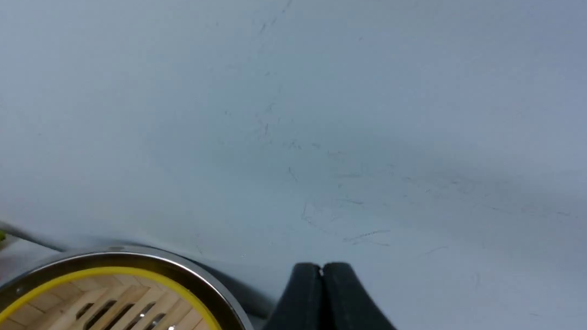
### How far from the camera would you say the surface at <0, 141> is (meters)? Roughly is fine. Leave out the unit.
0.36

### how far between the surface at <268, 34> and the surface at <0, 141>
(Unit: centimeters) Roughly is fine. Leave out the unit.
26

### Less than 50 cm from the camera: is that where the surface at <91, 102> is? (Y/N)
Y

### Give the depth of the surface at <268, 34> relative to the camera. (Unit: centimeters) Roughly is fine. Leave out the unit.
20

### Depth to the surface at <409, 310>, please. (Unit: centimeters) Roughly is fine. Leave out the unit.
37

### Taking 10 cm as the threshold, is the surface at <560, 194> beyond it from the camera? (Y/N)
Y

